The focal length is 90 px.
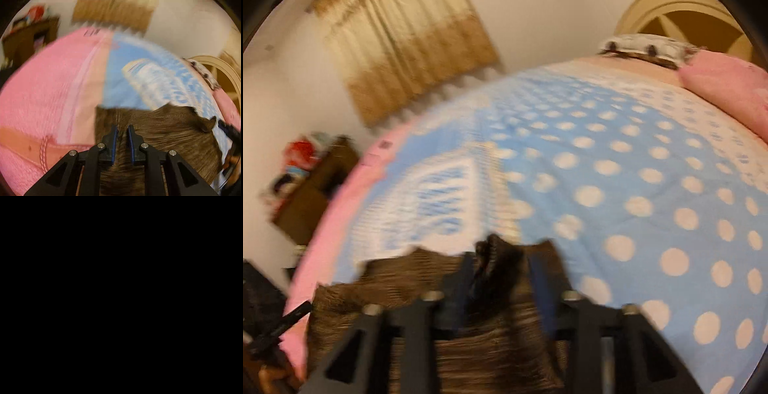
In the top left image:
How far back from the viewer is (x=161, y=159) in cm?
6.1

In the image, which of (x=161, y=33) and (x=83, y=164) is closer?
(x=83, y=164)

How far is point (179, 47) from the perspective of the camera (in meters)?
1.592

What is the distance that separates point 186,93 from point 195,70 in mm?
1074

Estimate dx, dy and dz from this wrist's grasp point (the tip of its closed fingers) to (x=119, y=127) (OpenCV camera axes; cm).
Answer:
(-0.2, 0.2, 0.7)

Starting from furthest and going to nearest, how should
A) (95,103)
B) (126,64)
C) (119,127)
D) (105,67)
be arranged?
(126,64) → (105,67) → (95,103) → (119,127)

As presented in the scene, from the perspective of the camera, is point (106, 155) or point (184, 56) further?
point (184, 56)

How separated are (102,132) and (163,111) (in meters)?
0.146

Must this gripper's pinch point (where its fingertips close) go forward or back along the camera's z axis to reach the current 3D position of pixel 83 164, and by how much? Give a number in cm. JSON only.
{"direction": "back", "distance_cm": 6.9}

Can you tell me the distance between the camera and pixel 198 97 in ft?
1.153

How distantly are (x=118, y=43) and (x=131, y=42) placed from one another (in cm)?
17.4

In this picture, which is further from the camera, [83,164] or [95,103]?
[95,103]

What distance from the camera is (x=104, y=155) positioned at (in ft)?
0.220

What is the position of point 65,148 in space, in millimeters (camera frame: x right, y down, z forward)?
(-77, 61, 98)

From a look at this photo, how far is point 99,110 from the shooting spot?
15.0 cm

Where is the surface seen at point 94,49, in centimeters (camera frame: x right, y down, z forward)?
(-10.3, -20.8, 30.3)

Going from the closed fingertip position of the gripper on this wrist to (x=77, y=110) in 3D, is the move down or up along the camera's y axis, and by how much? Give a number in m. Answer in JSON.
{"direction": "up", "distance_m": 0.023}

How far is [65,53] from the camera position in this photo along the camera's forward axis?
236 mm

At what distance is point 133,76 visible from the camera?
25.2 cm

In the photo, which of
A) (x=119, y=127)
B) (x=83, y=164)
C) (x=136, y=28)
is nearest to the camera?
(x=83, y=164)

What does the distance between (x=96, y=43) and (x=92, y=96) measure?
1.127 ft

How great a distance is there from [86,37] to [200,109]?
68.7cm

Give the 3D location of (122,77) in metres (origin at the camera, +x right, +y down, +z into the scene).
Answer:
(0.002, -0.069, 0.234)

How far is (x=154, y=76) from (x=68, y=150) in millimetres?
314

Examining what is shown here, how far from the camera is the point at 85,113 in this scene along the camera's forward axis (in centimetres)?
14.1

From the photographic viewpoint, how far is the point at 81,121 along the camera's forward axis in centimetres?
13.1

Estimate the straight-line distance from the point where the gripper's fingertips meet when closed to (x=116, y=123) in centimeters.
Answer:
1.3
